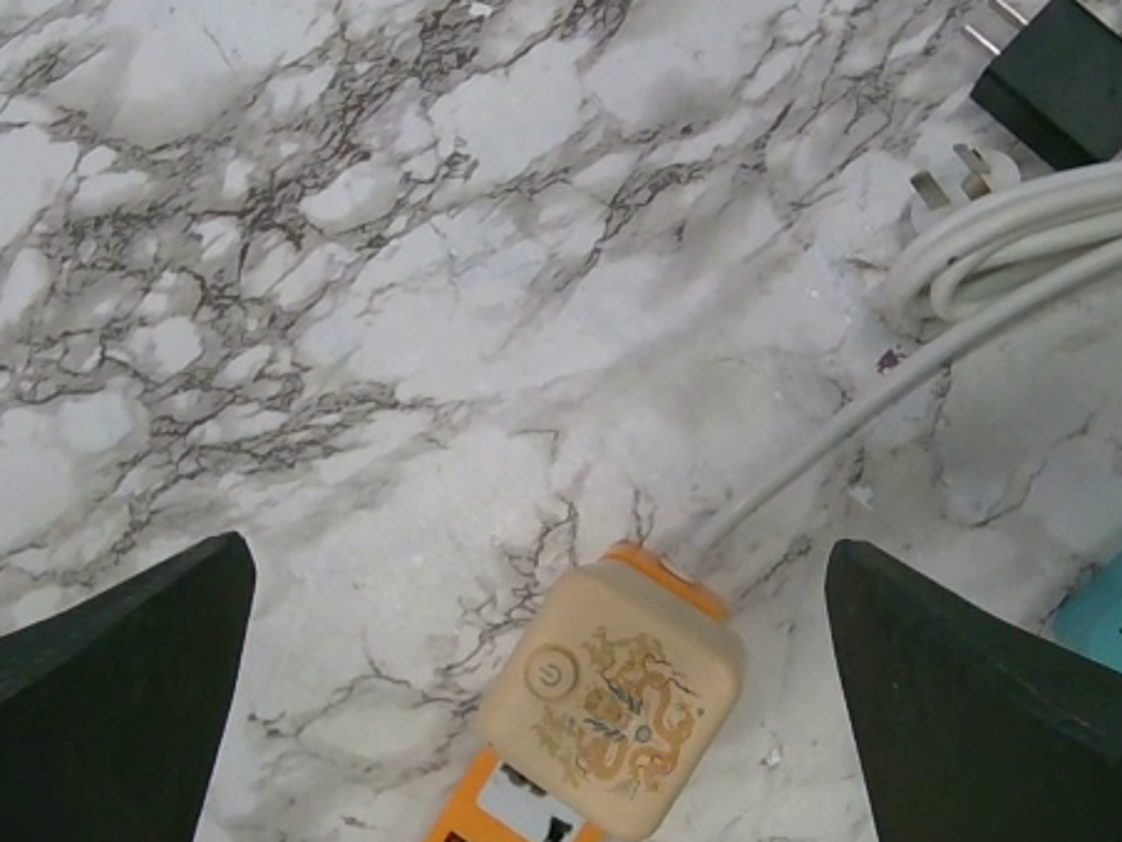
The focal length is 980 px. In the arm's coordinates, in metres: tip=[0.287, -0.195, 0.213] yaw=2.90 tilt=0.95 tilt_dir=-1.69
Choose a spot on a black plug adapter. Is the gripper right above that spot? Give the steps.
Black plug adapter: pixel (1073, 88)
Going straight down, the gripper lands at: (652, 524)
Offset right in the image ~ 0.134 m
Offset up in the image ~ 0.136 m
Image right, in the arm's axes = (cos(yaw), sin(yaw)) = (cos(2.90), sin(2.90)) = (-0.971, 0.239)
Image up, in the arm's axes = (-sin(yaw), cos(yaw)) = (-0.239, -0.971)
Move = offset right * image right + offset up * image up = 0.134 * (-0.971, 0.239) + 0.136 * (-0.239, -0.971) = (-0.163, -0.100) m
Target = tip + move = (0.287, -0.195) + (-0.163, -0.100) = (0.124, -0.295) m
Length of the move = sqrt((-0.163)**2 + (-0.100)**2) = 0.191 m
Lined up (within 0.02 m)? 0.191 >= 0.02, so no
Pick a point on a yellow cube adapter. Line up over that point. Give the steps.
Yellow cube adapter: pixel (609, 701)
Going straight down, the gripper lands at: (652, 524)
Offset right in the image ~ -0.004 m
Offset up in the image ~ -0.044 m
Image right, in the arm's axes = (cos(yaw), sin(yaw)) = (cos(2.90), sin(2.90)) = (-0.971, 0.239)
Image up, in the arm's axes = (-sin(yaw), cos(yaw)) = (-0.239, -0.971)
Move = offset right * image right + offset up * image up = -0.004 * (-0.971, 0.239) + (-0.044) * (-0.239, -0.971) = (0.014, 0.042) m
Target = tip + move = (0.287, -0.195) + (0.014, 0.042) = (0.301, -0.153) m
Length of the move = sqrt(0.014**2 + 0.042**2) = 0.044 m
Already lined up (within 0.02 m)? 0.044 >= 0.02, so no
